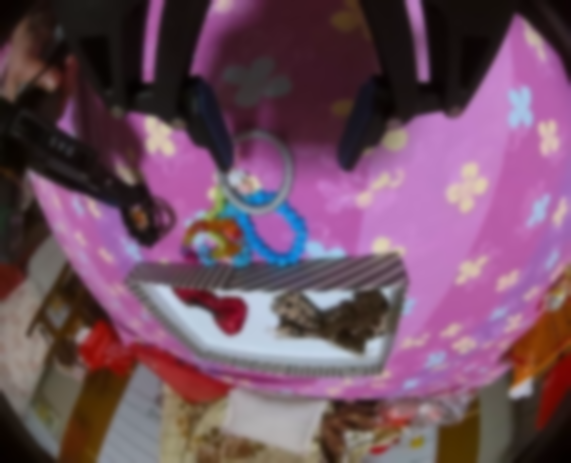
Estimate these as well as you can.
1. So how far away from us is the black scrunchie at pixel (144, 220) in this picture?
Maybe 19.8 cm.
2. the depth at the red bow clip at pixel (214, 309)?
Depth: 24.1 cm.
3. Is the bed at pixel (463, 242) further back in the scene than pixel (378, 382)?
No
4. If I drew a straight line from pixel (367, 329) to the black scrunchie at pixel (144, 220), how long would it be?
About 25.7 cm apart.
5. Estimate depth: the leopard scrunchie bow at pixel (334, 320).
It's about 19.6 cm away.
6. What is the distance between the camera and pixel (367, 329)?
Estimated at 19.2 cm.
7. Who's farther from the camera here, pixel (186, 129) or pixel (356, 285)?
Pixel (356, 285) is the more distant one.
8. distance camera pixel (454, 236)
The camera is 14.5 cm from pixel (454, 236).
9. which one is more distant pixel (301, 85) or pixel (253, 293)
It would be pixel (253, 293).
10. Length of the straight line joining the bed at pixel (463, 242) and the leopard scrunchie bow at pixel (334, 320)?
I get 14.3 cm.
